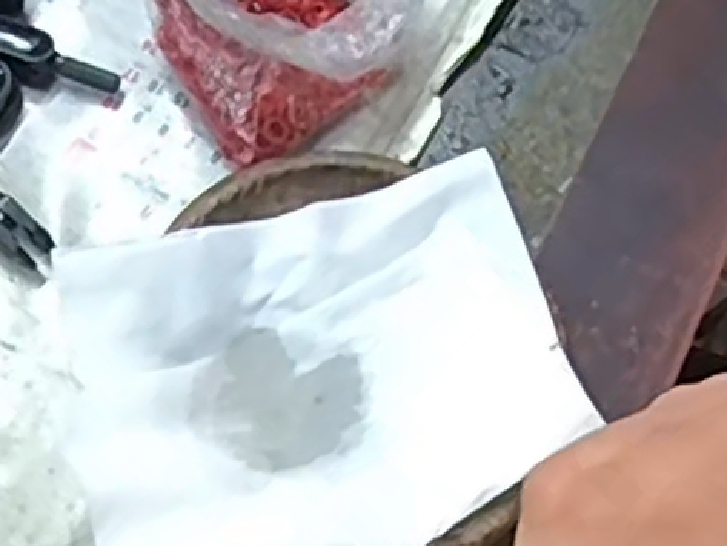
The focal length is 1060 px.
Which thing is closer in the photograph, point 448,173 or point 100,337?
point 100,337

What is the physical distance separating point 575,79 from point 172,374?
0.158m

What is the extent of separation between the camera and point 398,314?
0.289m

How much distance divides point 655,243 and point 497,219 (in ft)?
0.170

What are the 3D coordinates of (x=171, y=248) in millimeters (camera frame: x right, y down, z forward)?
(-51, -6, 278)

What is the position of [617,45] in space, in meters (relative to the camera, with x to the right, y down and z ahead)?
(0.079, -0.071, 0.342)

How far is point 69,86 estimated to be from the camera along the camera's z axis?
0.314 metres

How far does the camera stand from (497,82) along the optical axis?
33.3 cm

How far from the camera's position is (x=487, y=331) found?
0.286m

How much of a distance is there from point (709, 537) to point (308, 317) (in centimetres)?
13.9

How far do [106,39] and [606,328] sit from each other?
17.1 centimetres

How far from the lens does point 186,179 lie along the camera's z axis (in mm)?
307

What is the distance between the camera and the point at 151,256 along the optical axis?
0.904 ft

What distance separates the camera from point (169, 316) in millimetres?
273

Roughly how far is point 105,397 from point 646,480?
0.131m

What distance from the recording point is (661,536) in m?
0.173

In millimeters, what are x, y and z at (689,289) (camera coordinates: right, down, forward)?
(92, 5, 309)

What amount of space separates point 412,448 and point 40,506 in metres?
0.098

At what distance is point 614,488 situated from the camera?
0.189m
